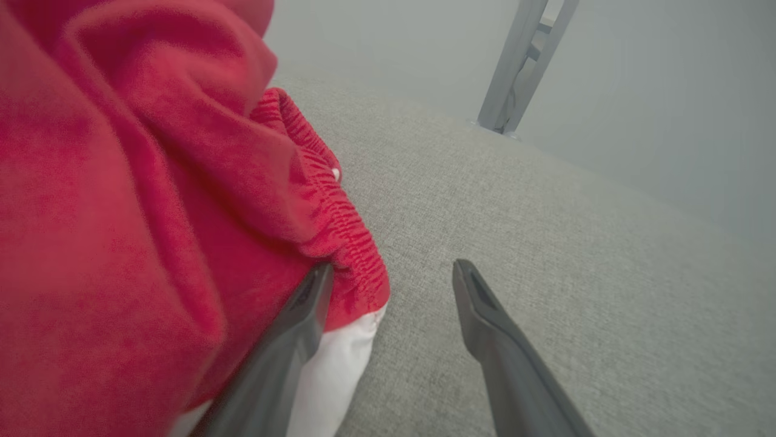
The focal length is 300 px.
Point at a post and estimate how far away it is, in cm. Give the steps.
Location: (515, 67)
Endpoints: (502, 50), (545, 70)
Apparent size = sqrt((545 - 502)^2 + (70 - 50)^2) = 47 px
Actual size: about 7.4 cm
Distance from the camera = focal length * actual size / apparent size = 300 * 7.4 / 47 = 47.2 cm
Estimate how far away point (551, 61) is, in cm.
44.9
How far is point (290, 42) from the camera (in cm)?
65.7
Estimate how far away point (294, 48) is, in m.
0.660
